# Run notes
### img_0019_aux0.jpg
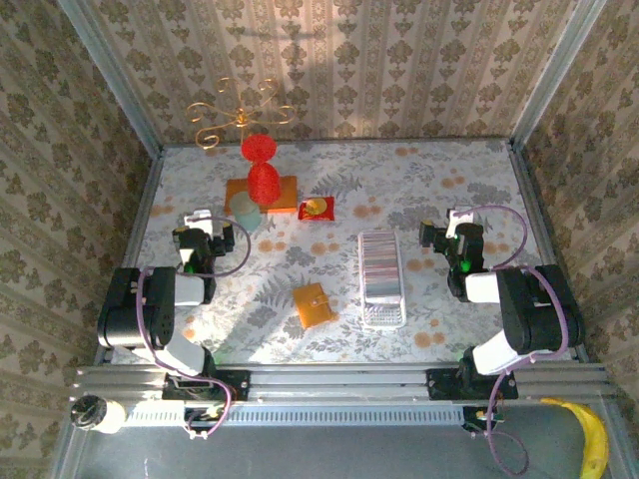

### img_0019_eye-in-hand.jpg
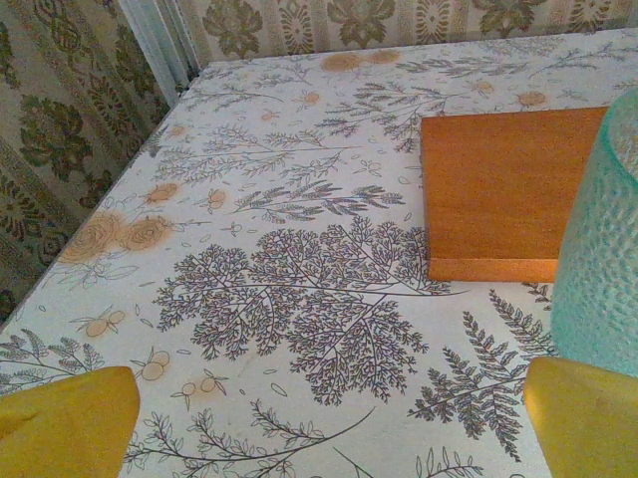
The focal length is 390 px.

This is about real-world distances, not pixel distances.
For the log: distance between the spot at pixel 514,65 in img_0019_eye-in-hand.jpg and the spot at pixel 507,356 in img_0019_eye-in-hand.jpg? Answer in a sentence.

The 3D distance between the spot at pixel 514,65 in img_0019_eye-in-hand.jpg and the spot at pixel 507,356 in img_0019_eye-in-hand.jpg comes to 261mm.

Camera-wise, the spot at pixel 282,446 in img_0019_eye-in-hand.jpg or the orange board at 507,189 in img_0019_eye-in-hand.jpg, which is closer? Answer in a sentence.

In the depth comparison of the spot at pixel 282,446 in img_0019_eye-in-hand.jpg and the orange board at 507,189 in img_0019_eye-in-hand.jpg, the closer one is the spot at pixel 282,446 in img_0019_eye-in-hand.jpg.

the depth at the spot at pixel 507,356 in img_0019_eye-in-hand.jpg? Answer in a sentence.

Seen from the camera, the spot at pixel 507,356 in img_0019_eye-in-hand.jpg lies at a depth of 162mm.

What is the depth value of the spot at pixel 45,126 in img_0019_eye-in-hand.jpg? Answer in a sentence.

The spot at pixel 45,126 in img_0019_eye-in-hand.jpg is at a depth of 313mm.

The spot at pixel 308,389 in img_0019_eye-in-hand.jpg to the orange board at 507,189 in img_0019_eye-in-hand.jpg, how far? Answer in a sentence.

From the spot at pixel 308,389 in img_0019_eye-in-hand.jpg to the orange board at 507,189 in img_0019_eye-in-hand.jpg it is 141mm.

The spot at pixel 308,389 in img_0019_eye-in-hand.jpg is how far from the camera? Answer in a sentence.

The z-distance from the camera to the spot at pixel 308,389 in img_0019_eye-in-hand.jpg is 166mm.

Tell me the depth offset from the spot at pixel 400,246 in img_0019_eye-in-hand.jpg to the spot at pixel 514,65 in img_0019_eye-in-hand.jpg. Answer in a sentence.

Measured from the camera, the spot at pixel 514,65 in img_0019_eye-in-hand.jpg sits behind the spot at pixel 400,246 in img_0019_eye-in-hand.jpg by 108mm.

